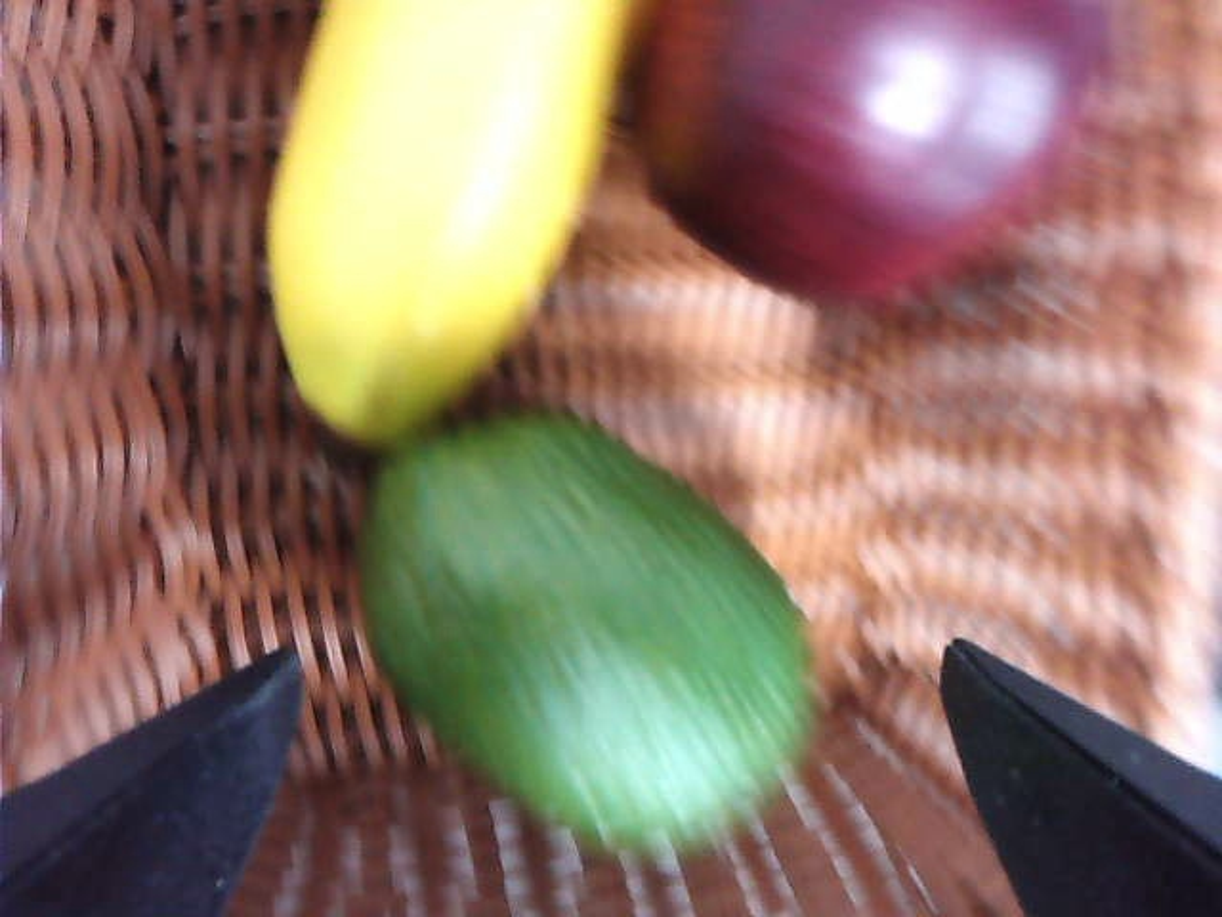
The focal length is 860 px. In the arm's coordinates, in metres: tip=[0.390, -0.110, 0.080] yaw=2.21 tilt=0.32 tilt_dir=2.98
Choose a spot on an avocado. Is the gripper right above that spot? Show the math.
Avocado: pixel (583, 629)
Going straight down, the gripper lands at: (632, 667)
Gap right in the image ≈ -0.007 m
Gap up in the image ≈ 0.007 m
Image right, in the arm's axes = (cos(yaw), sin(yaw)) = (cos(2.21), sin(2.21)) = (-0.597, 0.803)
Image up, in the arm's axes = (-sin(yaw), cos(yaw)) = (-0.803, -0.597)
Move = gap right × image right + gap up × image up = -0.007 × (-0.597, 0.803) + 0.007 × (-0.803, -0.597) = (-0.001, -0.010) m
Target = tip + move = (0.390, -0.110) + (-0.001, -0.010) = (0.389, -0.120) m
Distance to move = √((-0.001)² + (-0.010)²) = 0.010 m
Lined up (within 0.02 m)? 0.010 < 0.02, so yes
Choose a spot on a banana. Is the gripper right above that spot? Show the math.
Banana: pixel (430, 170)
Going straight down, the gripper lands at: (632, 667)
Gap right in the image ≈ -0.025 m
Gap up in the image ≈ 0.068 m
Image right, in the arm's axes = (cos(yaw), sin(yaw)) = (cos(2.21), sin(2.21)) = (-0.597, 0.803)
Image up, in the arm's axes = (-sin(yaw), cos(yaw)) = (-0.803, -0.597)
Move = gap right × image right + gap up × image up = -0.025 × (-0.597, 0.803) + 0.068 × (-0.803, -0.597) = (-0.040, -0.061) m
Target = tip + move = (0.390, -0.110) + (-0.040, -0.061) = (0.350, -0.171) m
Distance to move = √((-0.040)² + (-0.061)²) = 0.073 m
Lined up (within 0.02 m)? 0.073 ≥ 0.02, so no
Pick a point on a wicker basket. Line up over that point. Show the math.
Wicker basket: pixel (953, 440)
Going straight down, the gripper lands at: (632, 667)
Gap right in the image ≈ 0.072 m
Gap up in the image ≈ 0.026 m
Image right, in the arm's axes = (cos(yaw), sin(yaw)) = (cos(2.21), sin(2.21)) = (-0.597, 0.803)
Image up, in the arm's axes = (-sin(yaw), cos(yaw)) = (-0.803, -0.597)
Move = gap right × image right + gap up × image up = 0.072 × (-0.597, 0.803) + 0.026 × (-0.803, -0.597) = (-0.064, 0.042) m
Target = tip + move = (0.390, -0.110) + (-0.064, 0.042) = (0.326, -0.068) m
Distance to move = √((-0.064)² + 0.042²) = 0.077 m
Lined up to begin with (within 0.02 m)? 0.077 ≥ 0.02, so no
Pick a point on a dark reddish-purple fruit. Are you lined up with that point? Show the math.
Dark reddish-purple fruit: pixel (869, 125)
Going straight down, the gripper lands at: (632, 667)
Gap right in the image ≈ 0.029 m
Gap up in the image ≈ 0.072 m
Image right, in the arm's axes = (cos(yaw), sin(yaw)) = (cos(2.21), sin(2.21)) = (-0.597, 0.803)
Image up, in the arm's axes = (-sin(yaw), cos(yaw)) = (-0.803, -0.597)
Move = gap right × image right + gap up × image up = 0.029 × (-0.597, 0.803) + 0.072 × (-0.803, -0.597) = (-0.075, -0.020) m
Target = tip + move = (0.390, -0.110) + (-0.075, -0.020) = (0.315, -0.130) m
Distance to move = √((-0.075)² + (-0.020)²) = 0.078 m
Lined up (within 0.02 m)? 0.078 ≥ 0.02, so no
